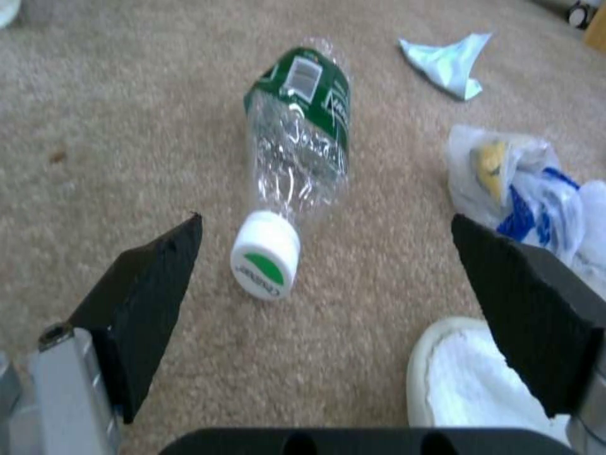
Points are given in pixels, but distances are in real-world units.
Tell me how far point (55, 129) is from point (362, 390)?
232 mm

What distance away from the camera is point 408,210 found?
0.793 ft

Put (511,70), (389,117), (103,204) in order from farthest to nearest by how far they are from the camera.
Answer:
(511,70) > (389,117) > (103,204)

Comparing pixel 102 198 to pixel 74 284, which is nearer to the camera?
pixel 74 284

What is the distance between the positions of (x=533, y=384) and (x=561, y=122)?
0.483 m

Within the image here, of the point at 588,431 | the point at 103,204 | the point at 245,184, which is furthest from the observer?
the point at 245,184

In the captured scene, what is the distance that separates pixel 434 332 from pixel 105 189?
0.650 ft

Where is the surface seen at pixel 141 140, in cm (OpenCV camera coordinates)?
(-11.6, -4.8, 21.8)

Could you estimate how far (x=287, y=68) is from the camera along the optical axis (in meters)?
0.217

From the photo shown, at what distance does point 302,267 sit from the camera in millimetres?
186

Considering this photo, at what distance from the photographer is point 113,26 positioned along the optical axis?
30.4 cm

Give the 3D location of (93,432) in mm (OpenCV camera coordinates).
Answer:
(-35, 25, 51)

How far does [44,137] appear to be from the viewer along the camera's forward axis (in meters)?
0.199

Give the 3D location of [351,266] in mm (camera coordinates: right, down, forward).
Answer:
(30, 18, 195)

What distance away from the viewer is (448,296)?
0.652 feet

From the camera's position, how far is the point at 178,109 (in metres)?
0.249

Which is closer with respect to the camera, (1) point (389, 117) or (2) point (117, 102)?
(2) point (117, 102)

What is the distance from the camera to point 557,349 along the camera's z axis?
3.17 inches

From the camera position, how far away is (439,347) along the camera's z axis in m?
0.145

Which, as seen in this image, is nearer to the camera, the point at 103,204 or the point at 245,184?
the point at 103,204

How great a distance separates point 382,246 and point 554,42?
875 millimetres

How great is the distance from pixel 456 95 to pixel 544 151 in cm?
20.7

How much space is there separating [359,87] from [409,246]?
0.616 ft
